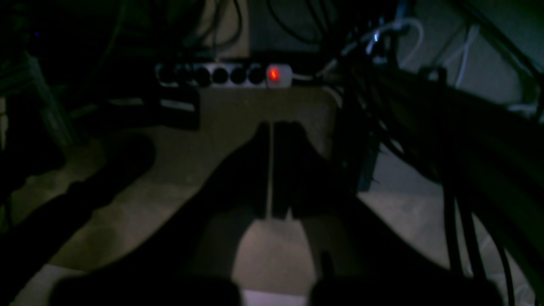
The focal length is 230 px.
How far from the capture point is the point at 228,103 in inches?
11.06

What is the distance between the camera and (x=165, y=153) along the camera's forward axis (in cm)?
31.6

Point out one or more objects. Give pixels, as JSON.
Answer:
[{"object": "power strip", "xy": [225, 75]}]

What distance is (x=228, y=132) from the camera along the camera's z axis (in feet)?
0.98

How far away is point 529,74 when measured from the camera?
0.833ft
